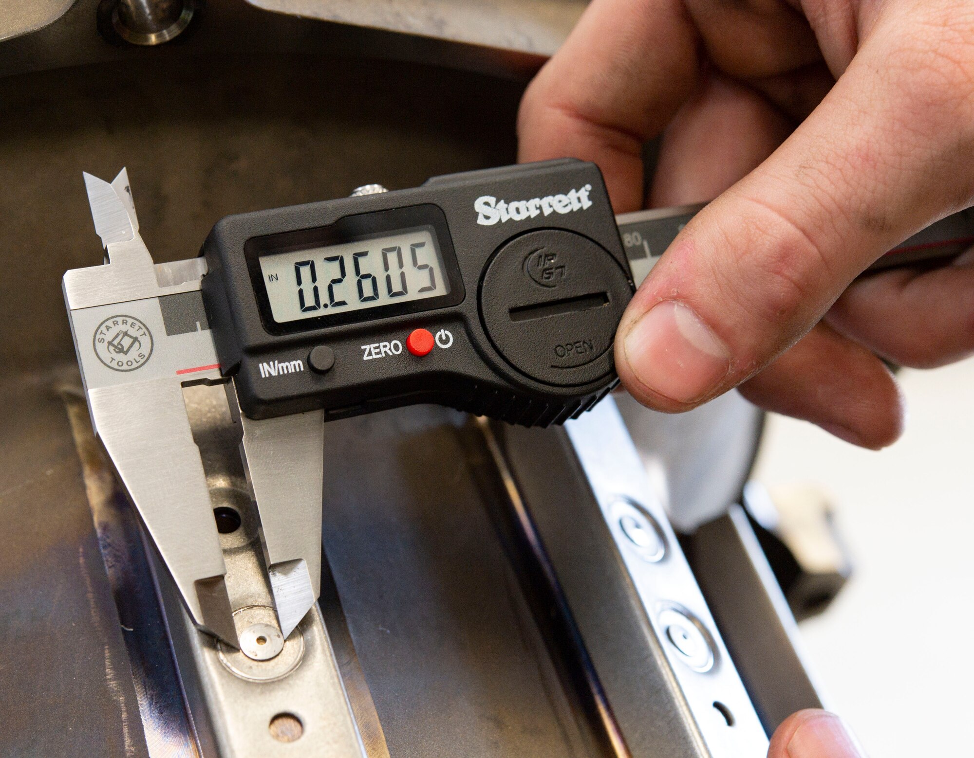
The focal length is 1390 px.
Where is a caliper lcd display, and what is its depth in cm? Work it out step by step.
Position in the image: (354, 269)
Edges: (253, 285), (456, 254)
Span in the image = √((456 - 253)² + (285 - 254)²) = 205 px
Actual span ≈ 3.3 cm
Depth = focal length × actual span / span in the image = 1390 × 3.3 / 205 = 22.4 cm
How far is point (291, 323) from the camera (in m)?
0.218
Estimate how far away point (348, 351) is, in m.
0.221
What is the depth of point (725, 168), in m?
0.303
